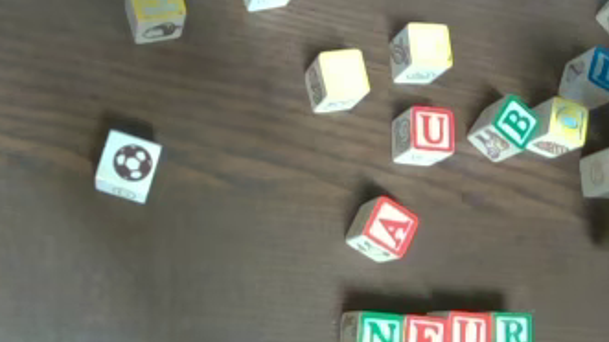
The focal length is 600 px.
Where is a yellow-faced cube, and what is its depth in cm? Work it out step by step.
Pixel: (155, 4)
Opposite edges: (128, 10), (184, 2)
Span in pixels = sqrt((184 - 128)^2 + (10 - 2)^2) = 57 px
True span ≈ 3.4 cm
Distance = focal length * true span / span in pixels = 600 * 3.4 / 57 = 35.8 cm
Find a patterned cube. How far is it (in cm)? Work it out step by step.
Pixel: (425, 124)
Opposite edges: (392, 136), (453, 136)
Span in pixels = 453 - 392 = 61 px
True span ≈ 3.9 cm
Distance = focal length * true span / span in pixels = 600 * 3.9 / 61 = 38.4 cm
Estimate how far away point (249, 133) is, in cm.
38.9
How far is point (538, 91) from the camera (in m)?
0.450
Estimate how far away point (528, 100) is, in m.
0.447
